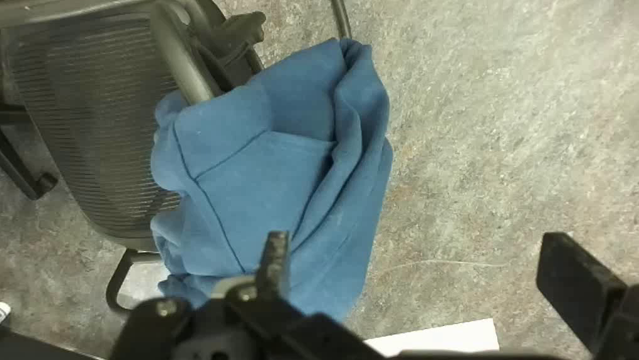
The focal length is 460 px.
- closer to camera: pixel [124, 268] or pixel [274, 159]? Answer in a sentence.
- Of the two, pixel [124, 268] and pixel [274, 159], the one nearest the camera is pixel [274, 159].
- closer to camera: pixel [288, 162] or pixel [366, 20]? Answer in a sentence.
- Of the two, pixel [288, 162] and pixel [366, 20], the one nearest the camera is pixel [288, 162].
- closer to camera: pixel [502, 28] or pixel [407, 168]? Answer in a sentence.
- Of the two, pixel [502, 28] and pixel [407, 168], the one nearest the camera is pixel [502, 28].
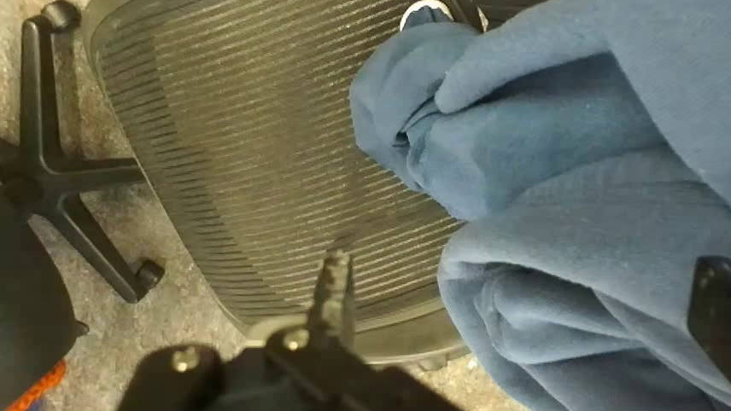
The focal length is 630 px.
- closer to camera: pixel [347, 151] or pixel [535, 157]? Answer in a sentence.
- Of the two, pixel [347, 151] and pixel [535, 157], the one nearest the camera is pixel [535, 157].
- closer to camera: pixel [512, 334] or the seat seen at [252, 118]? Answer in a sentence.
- Of the two, pixel [512, 334] and the seat seen at [252, 118], the one nearest the camera is pixel [512, 334].
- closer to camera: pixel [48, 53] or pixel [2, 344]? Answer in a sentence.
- Of the two, pixel [48, 53] and pixel [2, 344], the one nearest the camera is pixel [2, 344].
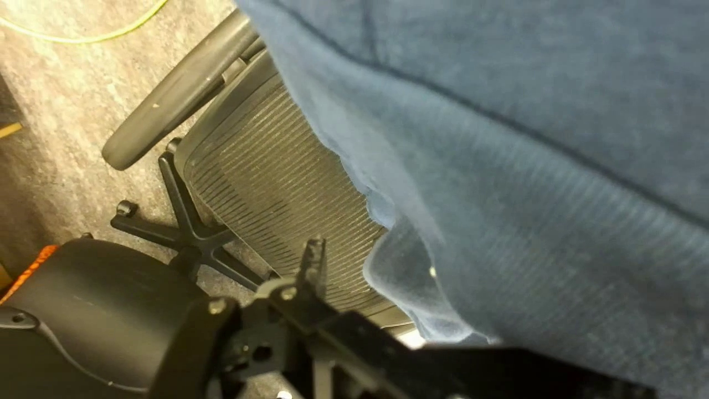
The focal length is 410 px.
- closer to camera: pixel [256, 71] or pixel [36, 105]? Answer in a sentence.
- Of the two, pixel [256, 71] and pixel [36, 105], the one nearest the camera is pixel [256, 71].
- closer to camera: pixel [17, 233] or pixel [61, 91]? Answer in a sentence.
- Of the two, pixel [17, 233] and pixel [61, 91], the one nearest the camera is pixel [61, 91].
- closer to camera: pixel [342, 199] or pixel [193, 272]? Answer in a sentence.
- Of the two, pixel [342, 199] and pixel [193, 272], the one nearest the camera is pixel [342, 199].
